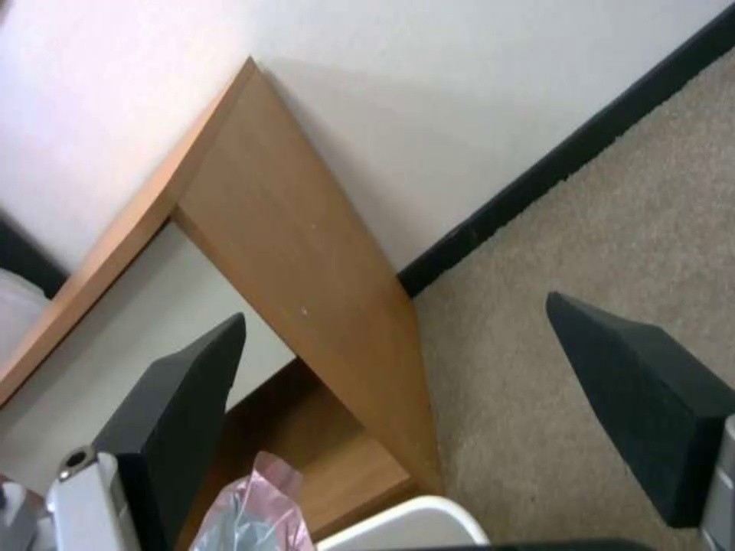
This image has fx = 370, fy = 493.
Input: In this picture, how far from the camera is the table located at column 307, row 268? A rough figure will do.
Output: Close to 42 cm.
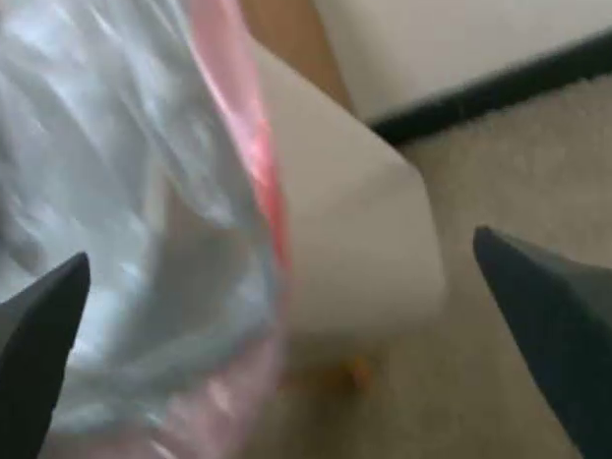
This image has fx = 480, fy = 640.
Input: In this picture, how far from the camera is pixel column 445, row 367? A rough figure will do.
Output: Close to 61 cm.
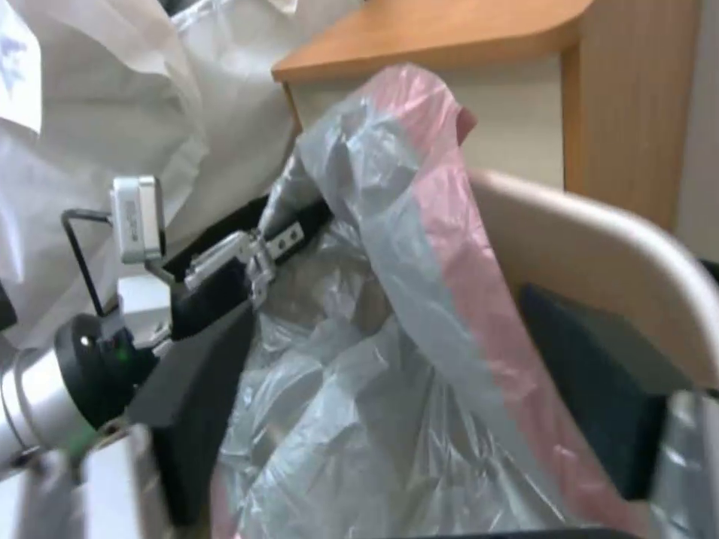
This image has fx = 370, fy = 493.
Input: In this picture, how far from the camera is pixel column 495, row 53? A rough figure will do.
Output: Close to 25 cm.
